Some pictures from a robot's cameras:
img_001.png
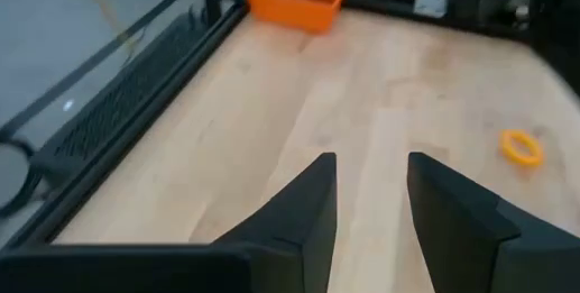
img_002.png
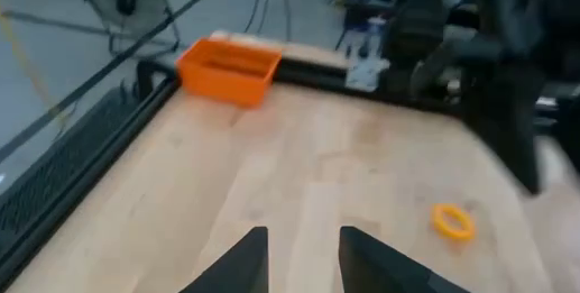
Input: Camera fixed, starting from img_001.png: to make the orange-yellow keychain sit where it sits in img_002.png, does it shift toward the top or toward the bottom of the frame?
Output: Toward the bottom.
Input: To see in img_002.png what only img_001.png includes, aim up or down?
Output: Down.
